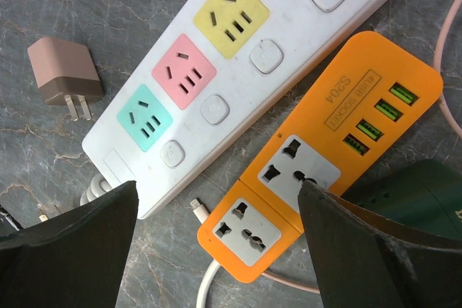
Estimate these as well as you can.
What translation, in centimeters, carries the fingertip point onto the small brown plug? Express it along the camera axes: x right, y down, z forward. -> (-11.5, -8.5, 5.0)
How far is the green adapter from the fingertips along the camera's axes (x right, y down, z forward)? Express x, y, z in centimeters as the signed offset from the fingertips to it. -> (8.7, 0.1, -3.5)
